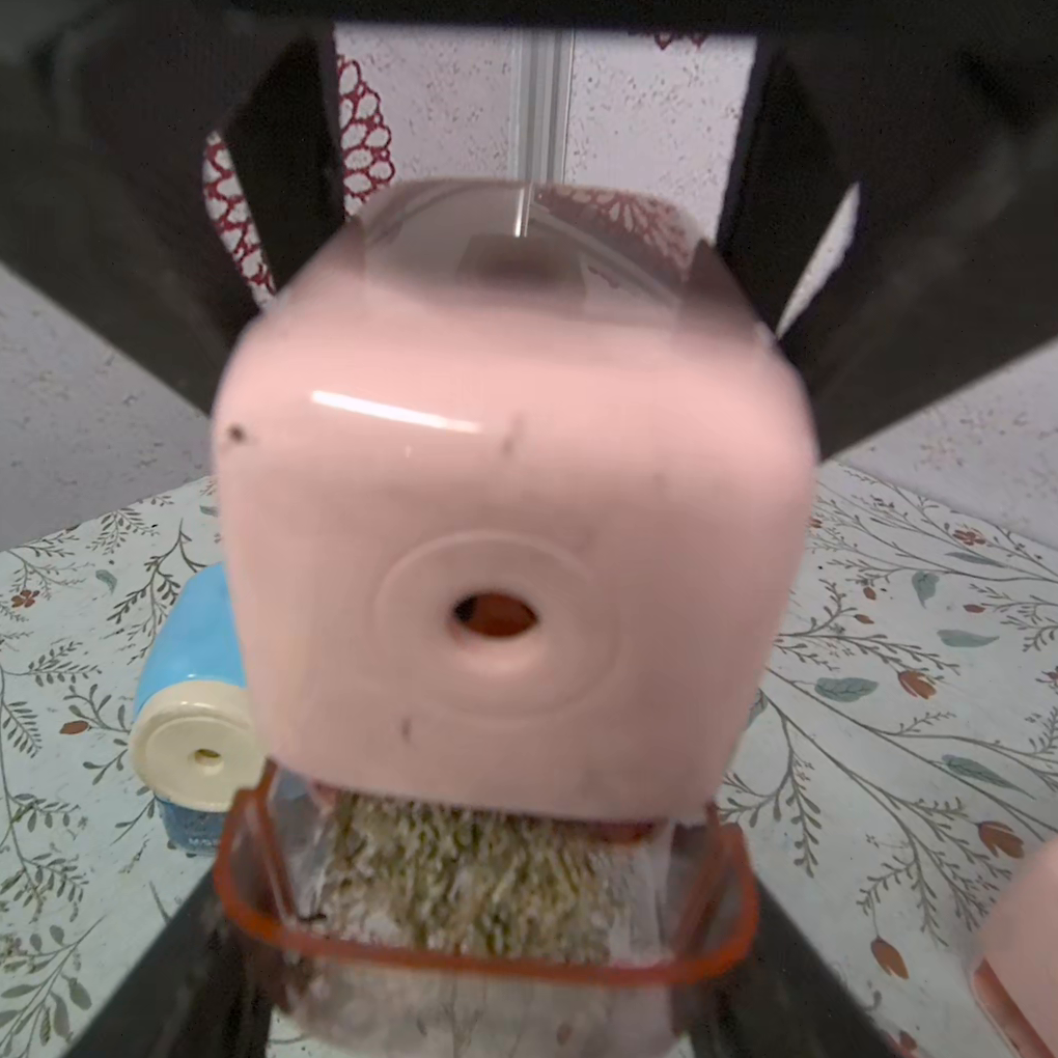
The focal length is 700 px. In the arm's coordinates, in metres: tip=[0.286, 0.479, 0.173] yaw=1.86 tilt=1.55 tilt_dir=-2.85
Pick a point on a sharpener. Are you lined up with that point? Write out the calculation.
Sharpener: at (517, 539)
Spot straight below the gripper: (483, 880)
Offset right in the picture ~ 0.004 m
Offset up in the picture ~ -0.014 m (as if seen from straight overhead; perspective puts the point's pixel above the landing spot)
Picture right, in the arm's axes = (cos(yaw), sin(yaw)) = (cos(1.86), sin(1.86)) = (-0.285, 0.958)
Picture up, in the arm's axes = (-sin(yaw), cos(yaw)) = (-0.958, -0.285)
Move = offset right * picture right + offset up * picture up = 0.004 * (-0.285, 0.958) + (-0.014) * (-0.958, -0.285) = (0.012, 0.008) m
Goal = tip + move = (0.286, 0.479) + (0.012, 0.008) = (0.298, 0.487) m
Length of the move = sqrt(0.012**2 + 0.008**2) = 0.014 m
Lined up (within 0.02 m)? 0.014 < 0.02, so yes
